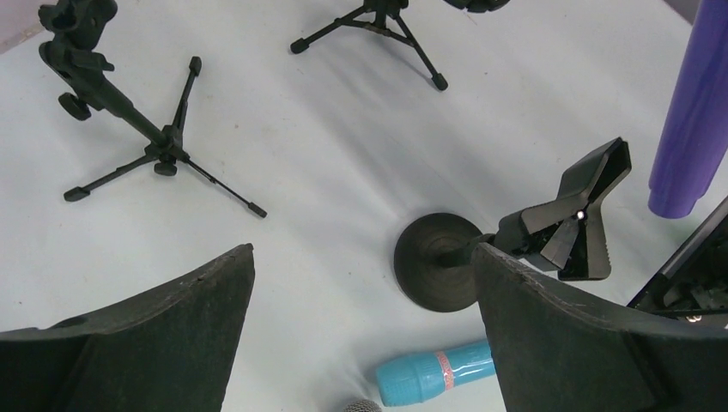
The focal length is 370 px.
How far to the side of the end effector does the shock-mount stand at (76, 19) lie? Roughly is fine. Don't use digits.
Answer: left: nineteen centimetres
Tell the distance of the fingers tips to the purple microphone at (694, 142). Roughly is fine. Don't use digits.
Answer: twenty-one centimetres
